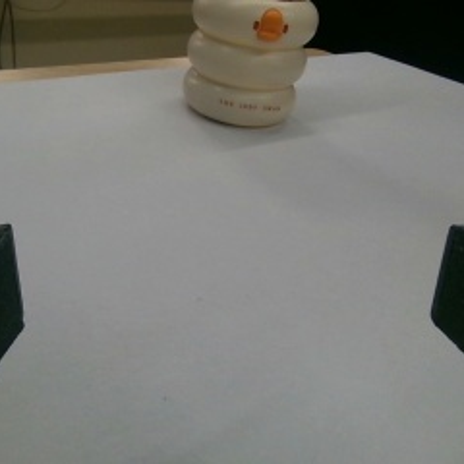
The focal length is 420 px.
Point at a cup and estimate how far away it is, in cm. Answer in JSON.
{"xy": [250, 64], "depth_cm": 32.7}
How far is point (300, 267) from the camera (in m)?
0.222
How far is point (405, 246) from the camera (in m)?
0.249
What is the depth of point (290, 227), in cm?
25.1
